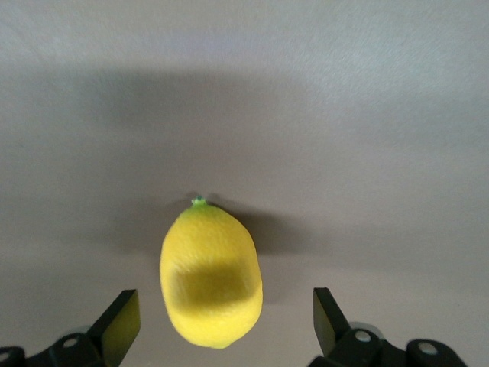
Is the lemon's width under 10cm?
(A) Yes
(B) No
A
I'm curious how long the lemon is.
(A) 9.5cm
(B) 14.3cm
A
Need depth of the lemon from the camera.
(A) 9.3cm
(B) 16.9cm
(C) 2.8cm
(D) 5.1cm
B
